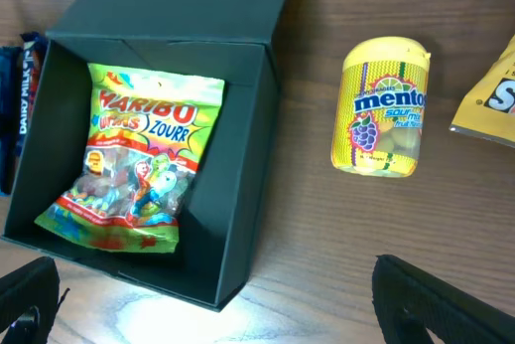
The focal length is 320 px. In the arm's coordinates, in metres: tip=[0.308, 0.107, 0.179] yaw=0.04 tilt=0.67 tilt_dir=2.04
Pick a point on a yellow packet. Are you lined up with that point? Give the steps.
Yellow packet: pixel (492, 118)
Going straight down, the gripper lands at: (281, 241)
Offset right in the image ≈ 0.151 m
Offset up in the image ≈ 0.088 m
Image right, in the arm's axes = (cos(yaw), sin(yaw)) = (cos(0.04), sin(0.04)) = (0.999, 0.040)
Image up, in the arm's axes = (-sin(yaw), cos(yaw)) = (-0.040, 0.999)
Move = offset right · image right + offset up · image up = 0.151 · (0.999, 0.040) + 0.088 · (-0.040, 0.999) = (0.147, 0.094) m
New position = tip + move = (0.308, 0.107) + (0.147, 0.094) = (0.455, 0.201) m
Length of the move = √(0.147² + 0.094²) = 0.174 m
Lined up (within 0.02 m)? 0.174 ≥ 0.02, so no
